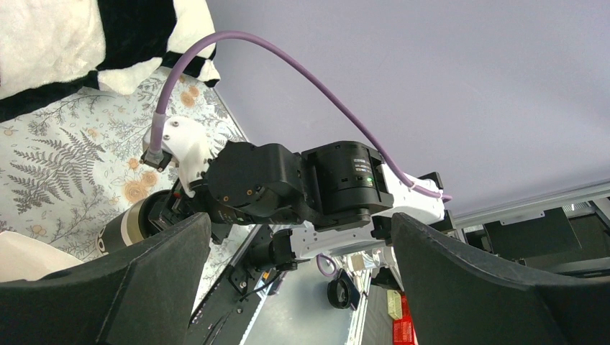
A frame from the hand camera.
The spot at (x=416, y=42) or the spot at (x=343, y=131), farther from camera?
The spot at (x=343, y=131)
How long would a straight line from the spot at (x=211, y=80) to the spot at (x=96, y=312) be in metres?
Approximately 0.807 metres
Determine whether the spot at (x=8, y=171) is located at a distance greater than 0.98 metres from the camera. (yes/no)
No
How far is the spot at (x=416, y=42) away from the spot at (x=110, y=327) in metres?
Approximately 0.796 metres
Does the spot at (x=110, y=327) or the spot at (x=401, y=256) sit farther from the camera?
The spot at (x=401, y=256)
Estimate depth: the spot at (x=96, y=312). (in metres)
Approximately 0.067 metres
Looking at this photo, what's the depth of the spot at (x=211, y=80) in metres?
Approximately 0.798 metres
